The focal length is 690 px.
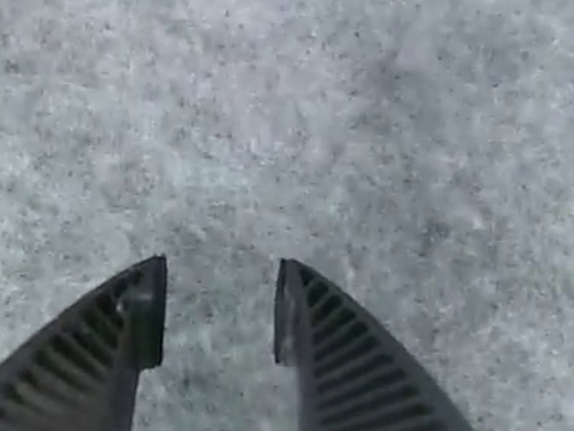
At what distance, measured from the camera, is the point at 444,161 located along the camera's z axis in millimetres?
167

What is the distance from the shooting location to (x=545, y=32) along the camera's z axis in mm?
179

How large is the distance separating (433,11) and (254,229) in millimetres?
72

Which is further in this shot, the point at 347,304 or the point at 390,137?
the point at 390,137

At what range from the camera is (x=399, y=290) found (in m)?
0.159

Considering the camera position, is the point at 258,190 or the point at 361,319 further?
the point at 258,190

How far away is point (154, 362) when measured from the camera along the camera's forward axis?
0.121 m

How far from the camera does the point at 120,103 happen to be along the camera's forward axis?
0.152m

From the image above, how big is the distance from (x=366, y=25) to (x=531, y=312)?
0.078 meters

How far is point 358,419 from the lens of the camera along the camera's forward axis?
0.310 feet

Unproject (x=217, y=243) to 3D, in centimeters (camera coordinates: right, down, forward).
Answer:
(-1.5, 0.6, 15.2)

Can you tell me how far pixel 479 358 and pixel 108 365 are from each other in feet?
0.303

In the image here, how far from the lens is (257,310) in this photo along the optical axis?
0.151 m

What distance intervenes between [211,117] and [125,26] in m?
0.029

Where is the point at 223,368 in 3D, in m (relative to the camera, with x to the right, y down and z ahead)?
(-0.013, 0.032, 0.147)

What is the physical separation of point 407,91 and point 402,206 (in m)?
0.028

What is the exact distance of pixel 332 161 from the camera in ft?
0.526

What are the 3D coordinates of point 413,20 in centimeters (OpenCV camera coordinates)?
(3.1, -4.8, 17.1)

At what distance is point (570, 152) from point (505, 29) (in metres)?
0.034

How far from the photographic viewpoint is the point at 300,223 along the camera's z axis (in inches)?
6.15

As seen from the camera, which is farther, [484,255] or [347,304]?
[484,255]
